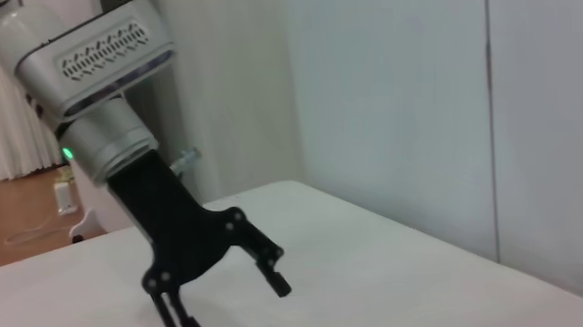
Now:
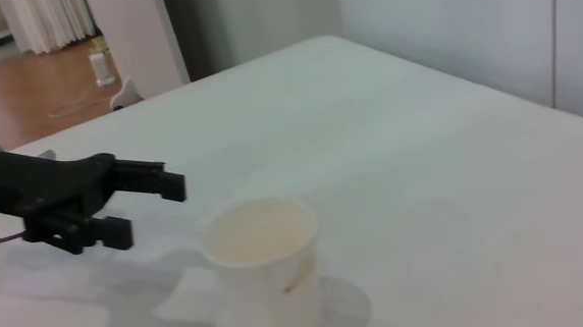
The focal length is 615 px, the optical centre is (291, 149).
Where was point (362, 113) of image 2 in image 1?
[321, 257]
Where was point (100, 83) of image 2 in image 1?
[61, 211]
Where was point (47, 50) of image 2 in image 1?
[11, 177]
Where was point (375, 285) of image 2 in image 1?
out of view
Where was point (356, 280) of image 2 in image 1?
out of view
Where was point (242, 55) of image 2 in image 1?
[208, 192]
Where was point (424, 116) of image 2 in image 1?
[379, 263]
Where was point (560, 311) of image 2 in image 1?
out of view
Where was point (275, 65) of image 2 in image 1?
[241, 205]
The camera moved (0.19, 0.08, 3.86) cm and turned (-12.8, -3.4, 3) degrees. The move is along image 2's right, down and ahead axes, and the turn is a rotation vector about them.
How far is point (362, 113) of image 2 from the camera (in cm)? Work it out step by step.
Same point in image 1: (321, 257)
Lens distortion: small
Without the rotation = (321, 257) rotated by (12.8, 3.4, -3) degrees = (359, 116)
Shift in x = 359 − 362 = -3 px, too small to triangulate
Depth ≈ 68.7 cm
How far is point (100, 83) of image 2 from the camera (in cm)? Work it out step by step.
Same point in image 1: (61, 211)
Lens distortion: small
Without the rotation = (61, 211) rotated by (12.8, 3.4, -3) degrees = (102, 84)
Shift in x = 102 − 100 = 2 px, too small to triangulate
Depth ≈ 266.9 cm
